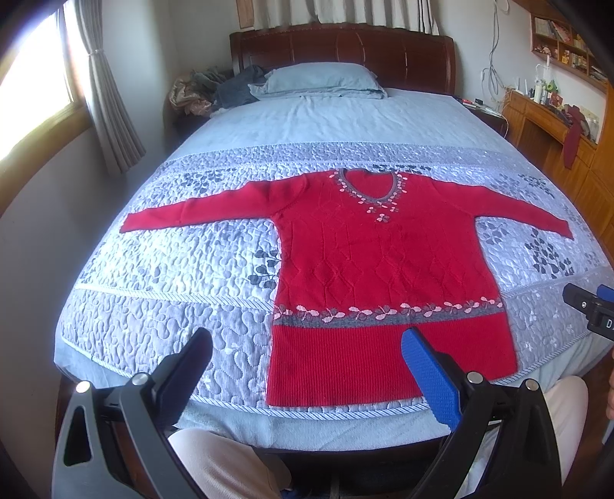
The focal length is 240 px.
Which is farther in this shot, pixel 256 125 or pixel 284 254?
pixel 256 125

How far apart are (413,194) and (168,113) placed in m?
1.893

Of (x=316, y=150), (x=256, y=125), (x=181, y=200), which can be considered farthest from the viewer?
(x=256, y=125)

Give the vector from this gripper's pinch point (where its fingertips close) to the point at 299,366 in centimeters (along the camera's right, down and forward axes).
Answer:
(-1.0, 10.5, 16.0)

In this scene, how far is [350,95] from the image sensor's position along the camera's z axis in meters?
1.159

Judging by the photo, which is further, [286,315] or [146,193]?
[146,193]

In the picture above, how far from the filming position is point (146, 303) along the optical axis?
358 mm

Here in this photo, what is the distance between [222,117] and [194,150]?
1.496ft

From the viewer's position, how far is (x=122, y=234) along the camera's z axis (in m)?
0.500

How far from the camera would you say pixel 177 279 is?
39.4 centimetres

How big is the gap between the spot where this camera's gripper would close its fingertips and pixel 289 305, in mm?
226

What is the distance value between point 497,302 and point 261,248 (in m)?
0.457

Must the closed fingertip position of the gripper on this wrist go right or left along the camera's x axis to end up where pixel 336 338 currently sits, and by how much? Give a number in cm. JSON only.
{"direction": "right", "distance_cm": 4.2}

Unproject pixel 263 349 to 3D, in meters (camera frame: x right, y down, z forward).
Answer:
(-0.060, 0.123, 0.310)

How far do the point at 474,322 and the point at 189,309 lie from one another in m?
0.471

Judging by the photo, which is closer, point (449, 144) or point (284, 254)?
point (284, 254)

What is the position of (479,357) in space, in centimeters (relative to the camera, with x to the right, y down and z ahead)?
(26.5, 14.8, 26.8)

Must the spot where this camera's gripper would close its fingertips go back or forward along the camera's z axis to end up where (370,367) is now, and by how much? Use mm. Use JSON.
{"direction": "forward", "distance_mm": 155}

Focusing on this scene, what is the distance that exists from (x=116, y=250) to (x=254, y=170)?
0.462 metres

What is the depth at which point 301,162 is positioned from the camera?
2.242ft

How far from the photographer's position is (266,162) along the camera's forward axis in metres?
0.694

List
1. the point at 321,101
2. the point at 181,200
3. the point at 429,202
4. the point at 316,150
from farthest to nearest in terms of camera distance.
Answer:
1. the point at 321,101
2. the point at 316,150
3. the point at 181,200
4. the point at 429,202

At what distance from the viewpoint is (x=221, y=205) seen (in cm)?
54.5

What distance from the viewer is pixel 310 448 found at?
0.244 metres

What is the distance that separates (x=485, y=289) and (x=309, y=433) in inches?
14.81

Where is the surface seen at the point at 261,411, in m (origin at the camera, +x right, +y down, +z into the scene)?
(-0.060, 0.199, 0.263)

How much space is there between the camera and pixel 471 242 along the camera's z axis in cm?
41.5
